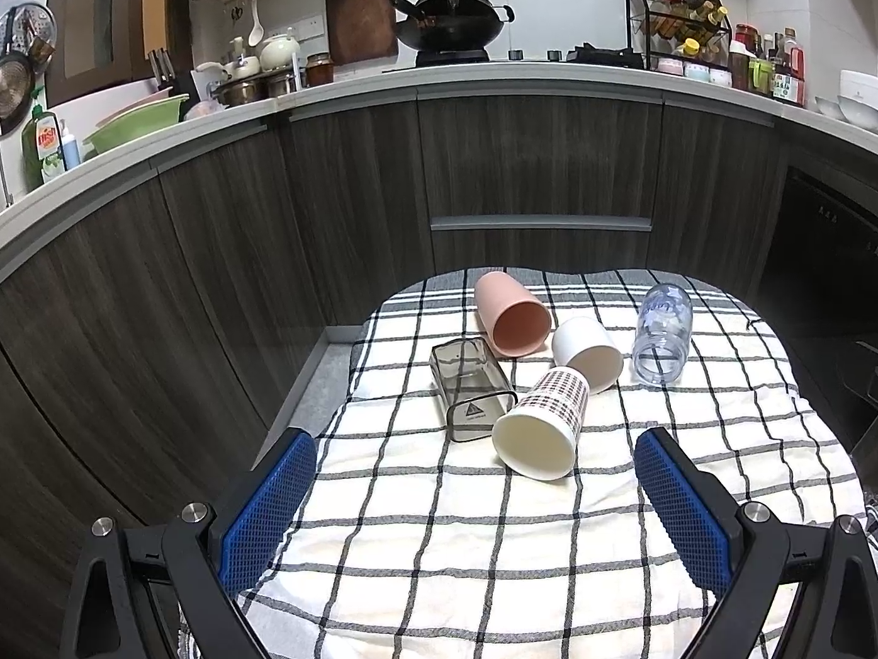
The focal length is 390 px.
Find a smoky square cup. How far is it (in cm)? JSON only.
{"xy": [469, 388], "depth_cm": 36.1}
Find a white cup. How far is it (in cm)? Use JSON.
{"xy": [586, 351], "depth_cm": 36.9}
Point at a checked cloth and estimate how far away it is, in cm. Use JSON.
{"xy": [479, 555], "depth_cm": 26.3}
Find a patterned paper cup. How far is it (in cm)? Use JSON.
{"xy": [542, 423], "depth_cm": 29.0}
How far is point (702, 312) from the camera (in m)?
0.507
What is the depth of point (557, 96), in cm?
77.5
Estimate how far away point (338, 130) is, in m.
0.846
